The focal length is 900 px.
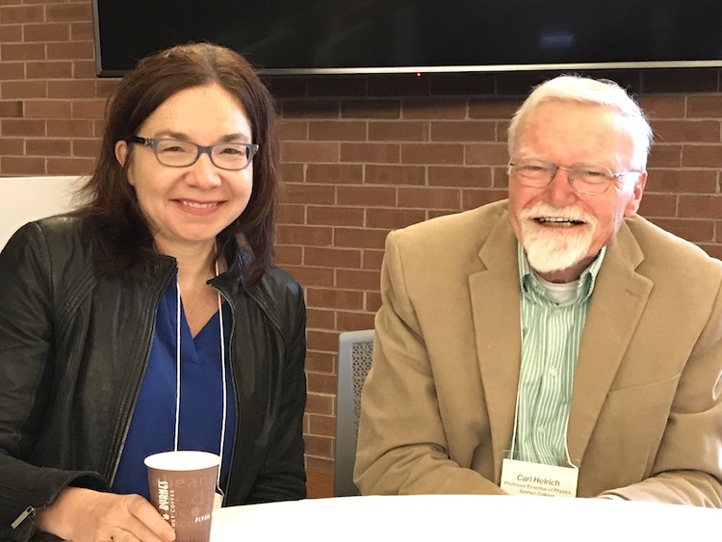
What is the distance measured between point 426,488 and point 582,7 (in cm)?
224

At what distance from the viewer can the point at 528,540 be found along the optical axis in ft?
4.14

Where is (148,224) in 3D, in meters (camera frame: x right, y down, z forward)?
(-0.46, -0.10, 1.94)

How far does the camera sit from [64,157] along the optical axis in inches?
174

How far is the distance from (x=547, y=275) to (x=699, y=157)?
171 cm

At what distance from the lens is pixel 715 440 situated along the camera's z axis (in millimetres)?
1853

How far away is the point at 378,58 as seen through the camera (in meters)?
3.66

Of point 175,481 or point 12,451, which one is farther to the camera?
point 12,451

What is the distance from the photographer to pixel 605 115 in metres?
1.93

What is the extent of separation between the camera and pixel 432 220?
6.94 ft

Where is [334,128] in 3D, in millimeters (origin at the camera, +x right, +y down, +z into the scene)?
(-115, -621, 3912)

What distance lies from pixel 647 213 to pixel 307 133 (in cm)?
148

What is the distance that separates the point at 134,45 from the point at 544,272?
265cm

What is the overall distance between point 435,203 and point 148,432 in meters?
2.19

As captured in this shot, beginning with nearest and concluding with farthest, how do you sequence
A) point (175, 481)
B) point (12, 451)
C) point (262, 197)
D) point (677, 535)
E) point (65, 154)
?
point (175, 481) → point (677, 535) → point (12, 451) → point (262, 197) → point (65, 154)

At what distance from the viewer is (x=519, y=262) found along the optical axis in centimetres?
201

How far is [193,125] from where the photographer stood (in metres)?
1.84

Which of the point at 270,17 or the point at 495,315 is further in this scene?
the point at 270,17

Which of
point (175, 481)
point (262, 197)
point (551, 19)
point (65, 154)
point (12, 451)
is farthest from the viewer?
point (65, 154)

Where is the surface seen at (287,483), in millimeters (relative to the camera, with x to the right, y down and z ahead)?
(-166, 478, 2020)

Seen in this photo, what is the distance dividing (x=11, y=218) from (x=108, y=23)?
1.33 metres

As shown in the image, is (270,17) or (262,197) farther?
(270,17)

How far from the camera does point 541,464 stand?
179cm
